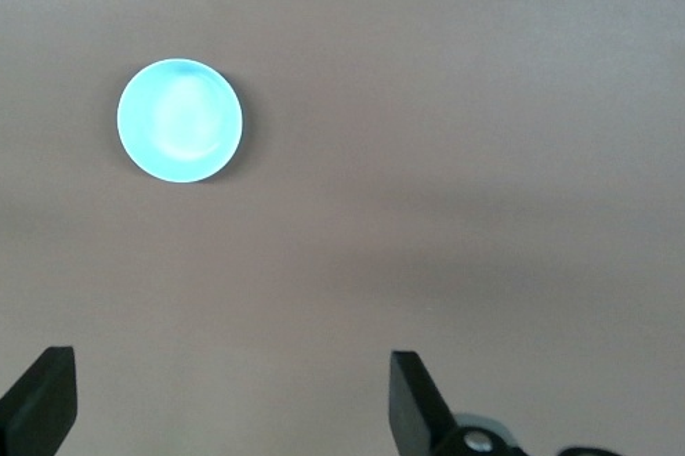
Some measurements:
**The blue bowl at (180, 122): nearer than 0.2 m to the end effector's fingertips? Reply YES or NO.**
NO.

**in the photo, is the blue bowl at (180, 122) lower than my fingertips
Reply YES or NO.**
NO.

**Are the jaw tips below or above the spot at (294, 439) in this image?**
Above.

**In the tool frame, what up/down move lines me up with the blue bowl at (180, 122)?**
0.061 m up.

